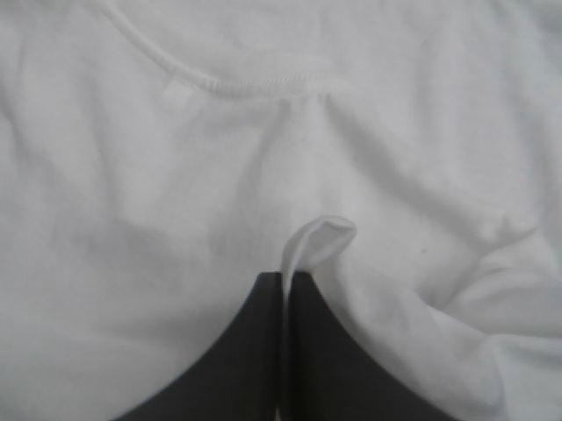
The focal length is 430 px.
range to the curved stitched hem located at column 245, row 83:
8.7 inches
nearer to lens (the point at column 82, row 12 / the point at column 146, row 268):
the point at column 146, row 268
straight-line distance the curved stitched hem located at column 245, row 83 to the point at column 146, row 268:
4.0 inches
